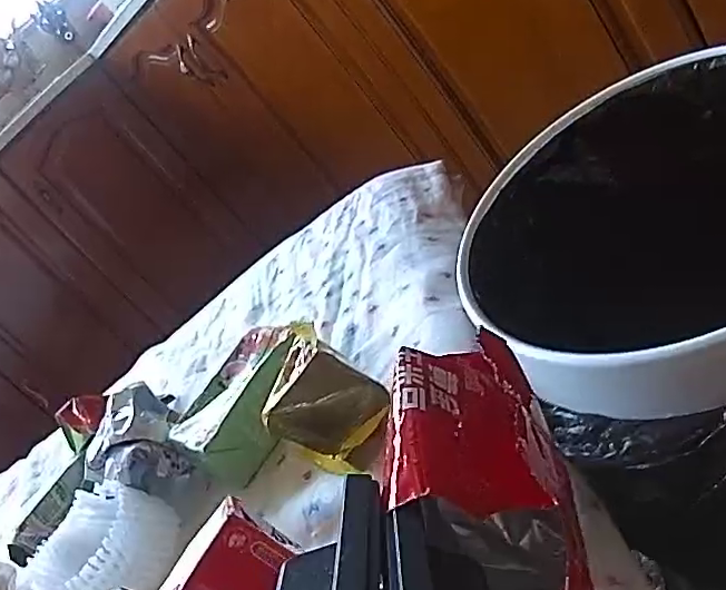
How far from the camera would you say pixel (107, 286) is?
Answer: ~5.2 ft.
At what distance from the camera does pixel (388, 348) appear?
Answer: ~1.1 ft.
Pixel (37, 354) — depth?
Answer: ~5.0 ft.
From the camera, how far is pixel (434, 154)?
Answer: ~3.4 ft.
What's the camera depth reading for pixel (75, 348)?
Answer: ~5.1 ft.
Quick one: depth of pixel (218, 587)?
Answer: ~0.6 ft.
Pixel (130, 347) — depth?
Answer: ~5.4 ft.
